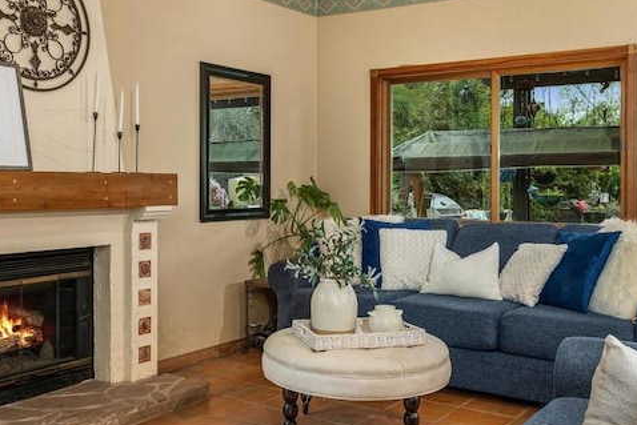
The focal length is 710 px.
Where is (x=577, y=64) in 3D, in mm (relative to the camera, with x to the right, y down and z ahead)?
(1783, -1020, 4976)

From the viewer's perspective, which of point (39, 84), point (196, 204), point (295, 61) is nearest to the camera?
point (39, 84)

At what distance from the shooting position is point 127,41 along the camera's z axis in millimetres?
4329

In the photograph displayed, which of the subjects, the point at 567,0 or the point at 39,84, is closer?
the point at 39,84

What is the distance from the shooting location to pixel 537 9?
5042 mm

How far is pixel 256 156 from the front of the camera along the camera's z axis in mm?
5379

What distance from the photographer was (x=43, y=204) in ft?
11.0

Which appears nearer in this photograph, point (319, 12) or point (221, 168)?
point (221, 168)

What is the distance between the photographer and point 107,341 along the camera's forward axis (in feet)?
12.8

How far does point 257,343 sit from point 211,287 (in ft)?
1.82

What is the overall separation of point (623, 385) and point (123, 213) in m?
2.84

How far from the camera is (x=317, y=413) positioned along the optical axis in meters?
3.75

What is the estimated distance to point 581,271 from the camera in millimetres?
3994

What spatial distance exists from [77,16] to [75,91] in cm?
41

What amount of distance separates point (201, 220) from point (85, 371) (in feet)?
4.44

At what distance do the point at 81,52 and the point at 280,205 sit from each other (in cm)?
210

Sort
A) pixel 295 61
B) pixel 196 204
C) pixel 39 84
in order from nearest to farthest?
pixel 39 84 → pixel 196 204 → pixel 295 61

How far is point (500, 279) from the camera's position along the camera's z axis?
14.4 feet

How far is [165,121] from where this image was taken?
4602mm

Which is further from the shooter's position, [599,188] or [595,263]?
[599,188]

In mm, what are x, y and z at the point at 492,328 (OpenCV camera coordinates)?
(947, 632, 3961)

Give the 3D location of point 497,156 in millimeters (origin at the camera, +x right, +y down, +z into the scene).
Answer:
(1321, -415, 5328)

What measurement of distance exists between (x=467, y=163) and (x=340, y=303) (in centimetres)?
263
